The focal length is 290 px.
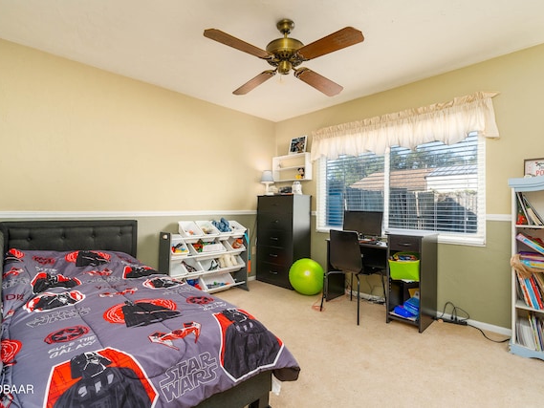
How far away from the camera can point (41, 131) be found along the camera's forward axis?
273cm

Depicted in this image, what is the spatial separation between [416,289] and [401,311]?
361 millimetres

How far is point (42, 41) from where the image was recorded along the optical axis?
2.58 metres

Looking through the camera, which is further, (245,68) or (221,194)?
(221,194)

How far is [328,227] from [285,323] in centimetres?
172

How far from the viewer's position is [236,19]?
89.5 inches

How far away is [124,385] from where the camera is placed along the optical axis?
109 cm

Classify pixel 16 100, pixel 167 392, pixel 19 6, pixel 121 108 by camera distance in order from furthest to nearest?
pixel 121 108 > pixel 16 100 > pixel 19 6 > pixel 167 392

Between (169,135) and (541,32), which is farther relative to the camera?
(169,135)

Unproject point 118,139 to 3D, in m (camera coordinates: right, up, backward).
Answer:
(-1.75, 0.74, -3.23)

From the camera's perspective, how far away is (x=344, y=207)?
4.16 m

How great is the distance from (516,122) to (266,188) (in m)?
3.14

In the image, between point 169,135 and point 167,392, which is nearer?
point 167,392

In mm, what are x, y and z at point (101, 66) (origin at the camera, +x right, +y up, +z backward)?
(-1824, 1475, -3049)

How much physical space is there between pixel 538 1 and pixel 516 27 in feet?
1.03

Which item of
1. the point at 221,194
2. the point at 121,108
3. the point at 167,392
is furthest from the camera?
the point at 221,194

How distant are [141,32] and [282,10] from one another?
1219mm

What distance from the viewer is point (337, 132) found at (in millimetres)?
4050

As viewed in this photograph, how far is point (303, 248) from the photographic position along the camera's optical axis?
13.9ft

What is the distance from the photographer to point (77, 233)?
113 inches

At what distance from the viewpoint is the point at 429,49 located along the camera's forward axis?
2.70m

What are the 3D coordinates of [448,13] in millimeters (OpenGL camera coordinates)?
(1316, 1420, -2218)

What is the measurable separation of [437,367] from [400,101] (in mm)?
2781
